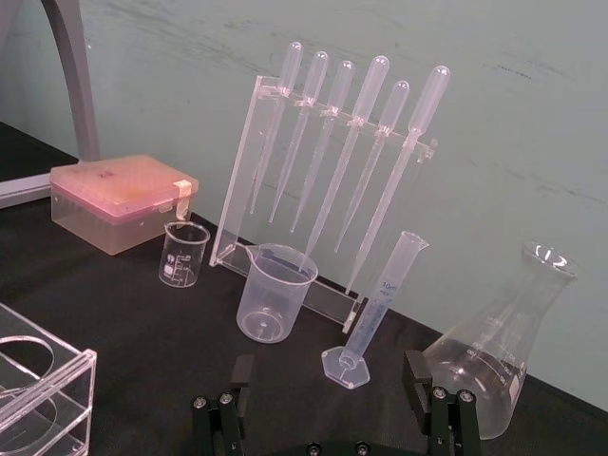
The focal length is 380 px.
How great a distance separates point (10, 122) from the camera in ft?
2.89

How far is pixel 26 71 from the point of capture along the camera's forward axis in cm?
81.8

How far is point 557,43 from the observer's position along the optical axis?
19.39 inches

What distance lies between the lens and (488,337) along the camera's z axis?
11.48 inches

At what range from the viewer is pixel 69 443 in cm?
19.5

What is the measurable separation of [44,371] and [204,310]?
0.399 feet

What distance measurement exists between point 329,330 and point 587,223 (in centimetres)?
45.4

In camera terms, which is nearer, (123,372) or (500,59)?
(123,372)

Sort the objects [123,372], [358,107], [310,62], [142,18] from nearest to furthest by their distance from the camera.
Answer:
[123,372], [358,107], [310,62], [142,18]

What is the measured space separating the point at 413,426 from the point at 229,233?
240 millimetres

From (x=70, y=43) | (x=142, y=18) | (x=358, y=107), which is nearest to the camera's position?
(x=358, y=107)

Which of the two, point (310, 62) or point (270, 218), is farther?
point (270, 218)

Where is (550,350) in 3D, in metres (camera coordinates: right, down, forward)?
(0.411, 0.197, 0.628)

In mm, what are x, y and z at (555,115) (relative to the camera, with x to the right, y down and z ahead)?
(347, -167, 520)

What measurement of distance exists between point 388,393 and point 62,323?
25.5 centimetres

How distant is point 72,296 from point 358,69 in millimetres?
501

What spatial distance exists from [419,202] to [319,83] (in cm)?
35.7

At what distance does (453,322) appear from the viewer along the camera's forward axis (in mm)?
666

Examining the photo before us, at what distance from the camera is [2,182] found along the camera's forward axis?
359 mm

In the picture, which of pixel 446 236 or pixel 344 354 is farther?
pixel 446 236

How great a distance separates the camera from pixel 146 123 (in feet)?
2.45

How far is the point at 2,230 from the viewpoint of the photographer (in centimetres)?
32.8

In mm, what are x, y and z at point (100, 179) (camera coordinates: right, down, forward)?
(-196, -52, 351)
